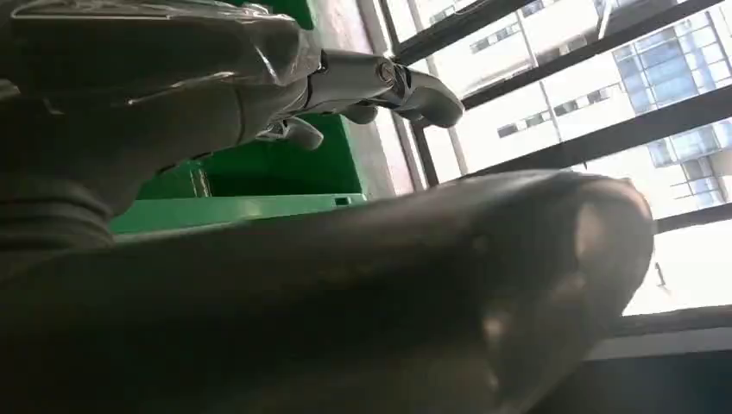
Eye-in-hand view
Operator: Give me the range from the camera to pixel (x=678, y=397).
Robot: 22.9 centimeters
